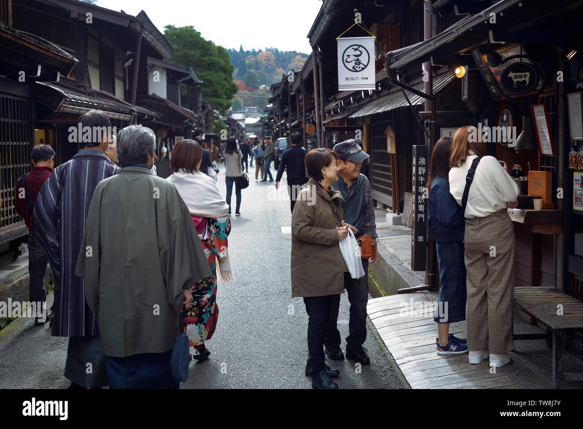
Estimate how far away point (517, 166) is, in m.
6.488
